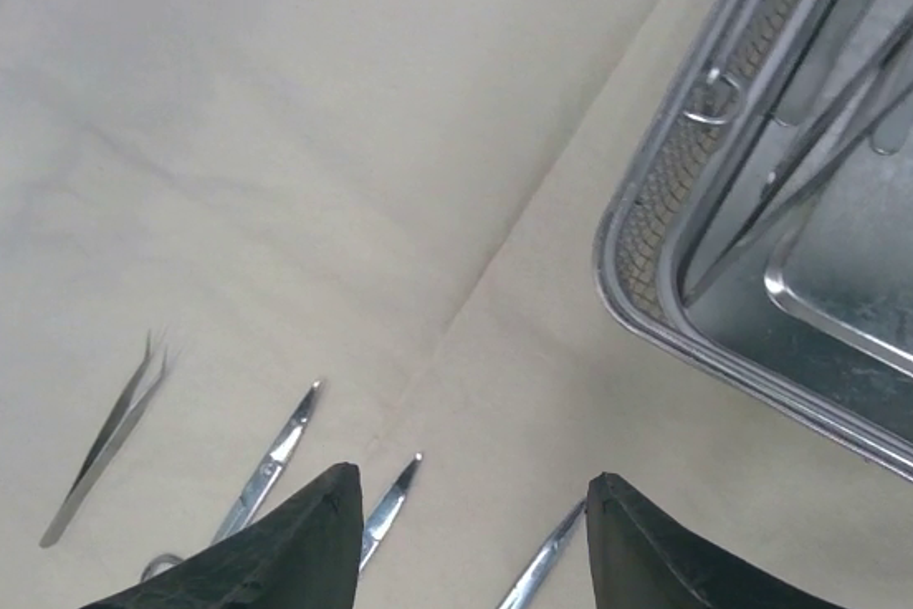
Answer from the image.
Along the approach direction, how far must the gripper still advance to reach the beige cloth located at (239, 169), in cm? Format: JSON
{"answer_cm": 20.5}
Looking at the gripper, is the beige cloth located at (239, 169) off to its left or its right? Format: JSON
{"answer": "left"}
